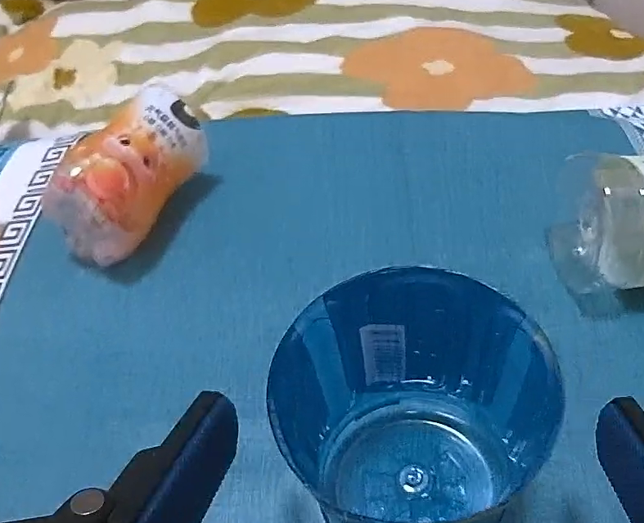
- From where the camera sits, does point column 303, row 363 lie nearer than point column 589, row 202? (Y/N)
- Y
- From where this photo was taken, how far away is point column 351, row 2 in centimetres?
- 88.0 cm
- How far apart, point to point, are point column 453, row 123 and point column 589, row 202 in centimetres?
- 12.4 cm
- Identify whichever of point column 611, row 195 and point column 213, row 11 lies farther from the camera.
- point column 213, row 11
- How far is point column 101, row 117 away from point column 351, row 2 in centimetres?
- 50.6 cm
- What's the distance to point column 453, row 123 from the camera position in centimetres?
- 31.1 cm
- Please report the distance between the lens and point column 101, row 117. Report lengths in centimetres.
- 72.2 cm
